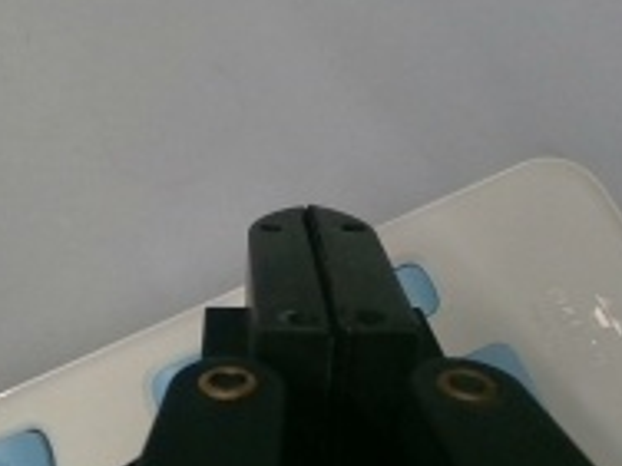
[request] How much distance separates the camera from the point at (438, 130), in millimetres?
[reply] 187 millimetres.
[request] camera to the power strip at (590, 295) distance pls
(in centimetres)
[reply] 14.5 centimetres.
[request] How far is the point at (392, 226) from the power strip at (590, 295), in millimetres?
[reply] 40 millimetres.
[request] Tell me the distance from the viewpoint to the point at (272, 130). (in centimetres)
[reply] 18.9 centimetres.
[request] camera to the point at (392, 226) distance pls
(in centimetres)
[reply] 15.2 centimetres.
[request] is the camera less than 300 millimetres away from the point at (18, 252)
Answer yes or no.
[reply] Yes.
